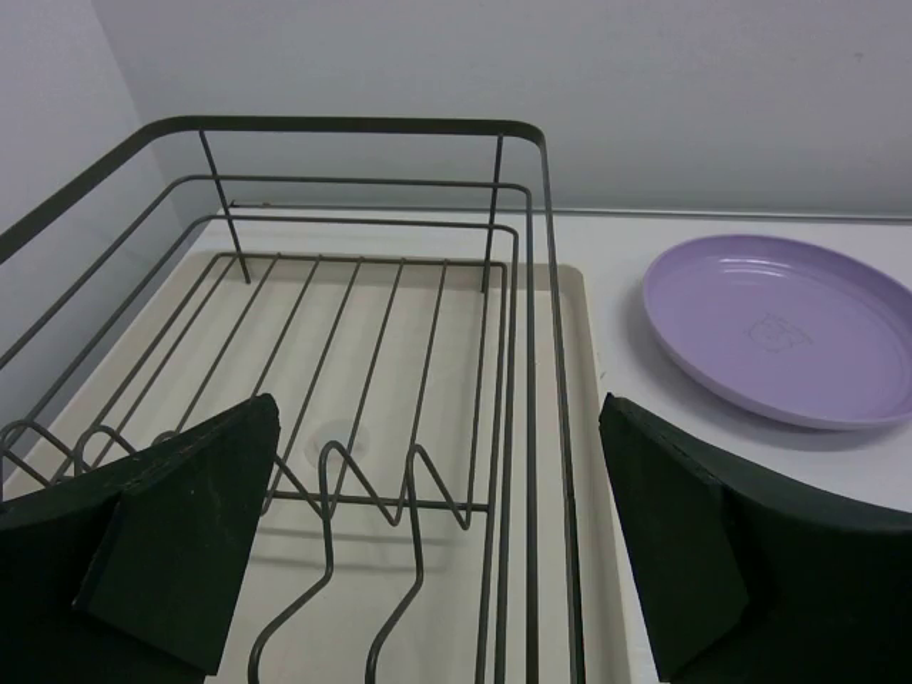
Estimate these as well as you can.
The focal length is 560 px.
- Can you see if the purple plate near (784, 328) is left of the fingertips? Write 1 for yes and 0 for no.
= 0
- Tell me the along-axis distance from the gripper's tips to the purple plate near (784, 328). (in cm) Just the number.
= 19.1
